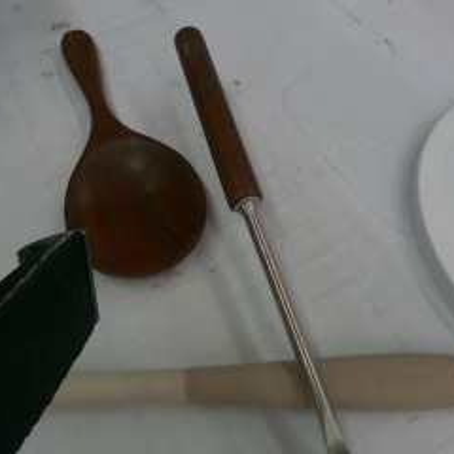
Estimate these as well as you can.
**Suppose you stand behind the camera facing the same way. Which shoulder, left or right, is the beige ladle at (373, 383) farther from?
A) right
B) left**
B)

**If someone named the wrong side of the dark wooden handle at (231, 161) for the beige ladle from the camera's view, which side would the error say: right or left?
A) right
B) left**
B)

